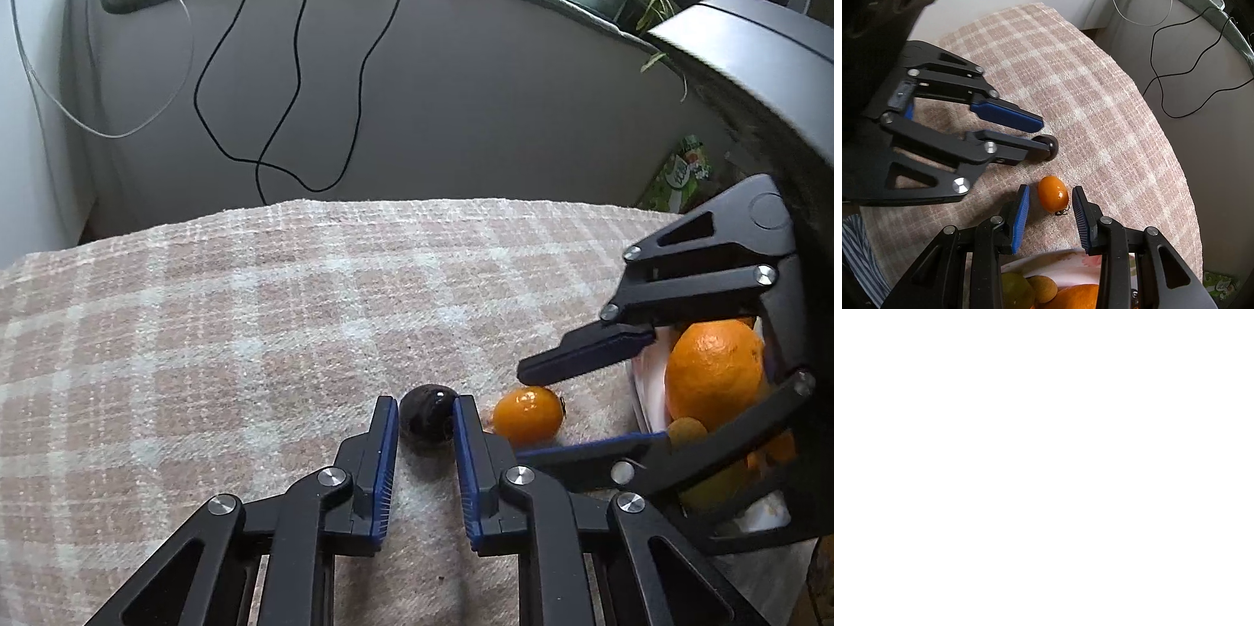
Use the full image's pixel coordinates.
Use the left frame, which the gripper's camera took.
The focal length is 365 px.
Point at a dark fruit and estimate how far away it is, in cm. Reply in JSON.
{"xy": [428, 412], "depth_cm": 11.8}
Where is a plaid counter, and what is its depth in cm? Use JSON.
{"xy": [195, 334], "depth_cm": 13.3}
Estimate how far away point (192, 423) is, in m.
0.11
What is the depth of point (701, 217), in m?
0.11
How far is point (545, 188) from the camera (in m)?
0.67
